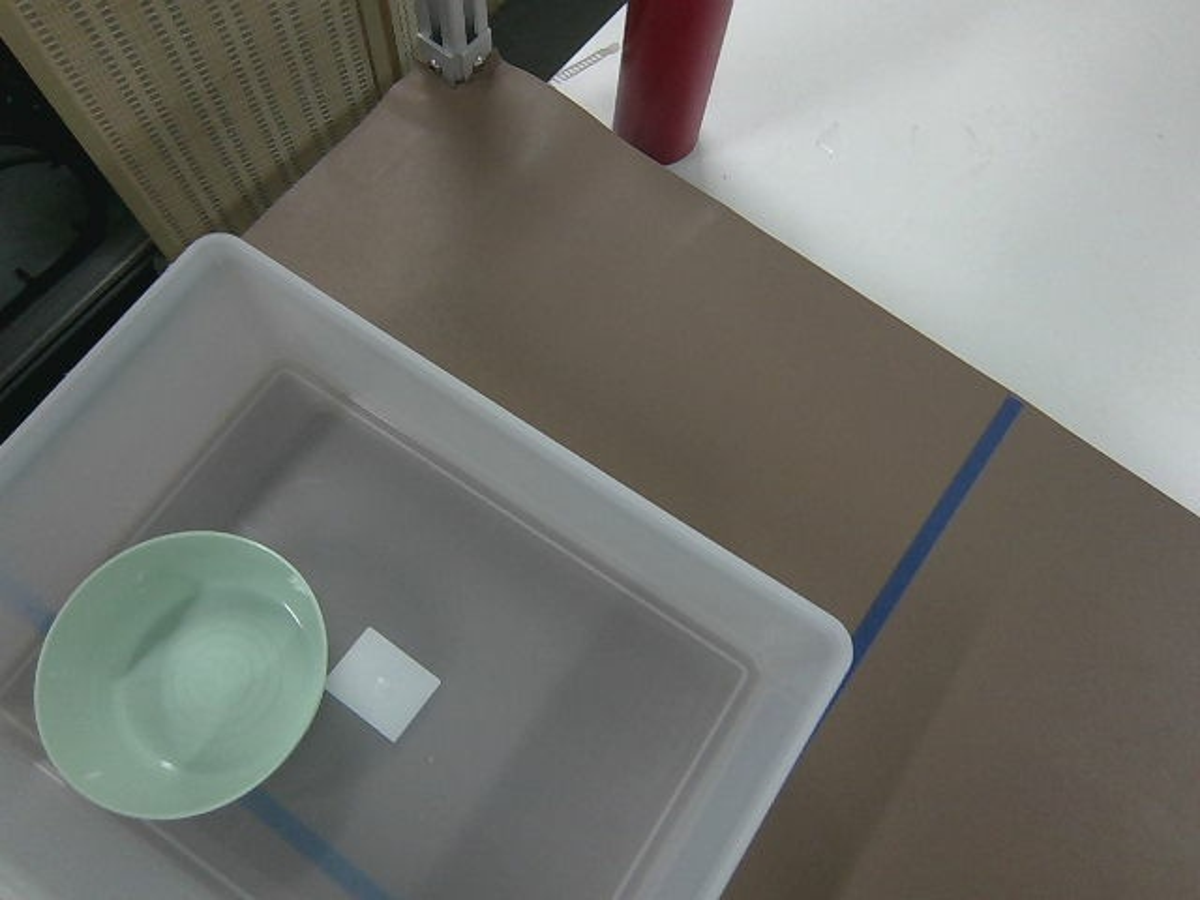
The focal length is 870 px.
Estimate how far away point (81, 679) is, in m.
0.38
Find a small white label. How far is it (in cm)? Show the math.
Location: (377, 679)
Edge pixels: (345, 656), (418, 712)
Size in the image = √((418 - 345)² + (712 - 656)²) = 92 px
Actual size ≈ 4.4 cm
Depth = focal length × actual size / size in the image = 870 × 4.4 / 92 = 41.6 cm
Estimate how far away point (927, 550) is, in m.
0.45
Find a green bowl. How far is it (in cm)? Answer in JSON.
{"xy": [180, 666], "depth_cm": 40.8}
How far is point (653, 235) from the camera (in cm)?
50.1
